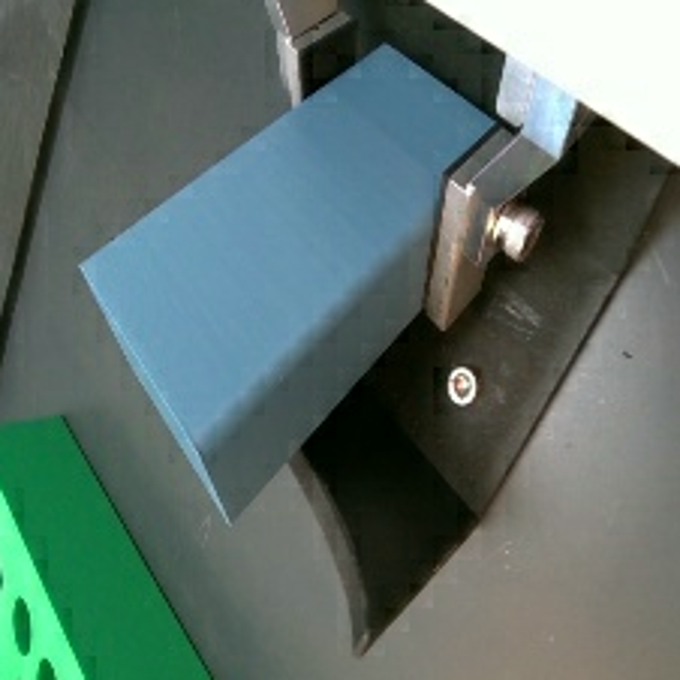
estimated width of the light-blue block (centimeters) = 8.3
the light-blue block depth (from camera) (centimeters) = 11.0
